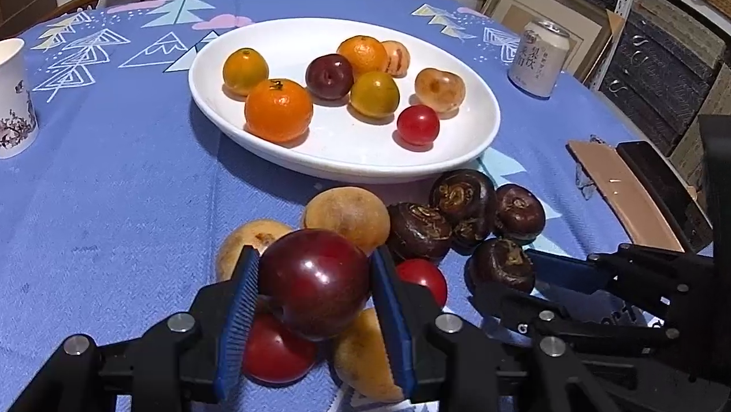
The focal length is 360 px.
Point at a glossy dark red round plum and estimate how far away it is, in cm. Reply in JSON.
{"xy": [314, 276], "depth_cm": 10.9}
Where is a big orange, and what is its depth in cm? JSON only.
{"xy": [278, 106], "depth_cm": 22.1}
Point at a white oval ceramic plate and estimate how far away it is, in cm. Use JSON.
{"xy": [342, 149], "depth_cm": 24.8}
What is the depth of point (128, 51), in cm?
36.7
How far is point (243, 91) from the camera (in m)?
0.273
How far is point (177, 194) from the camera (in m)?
0.212
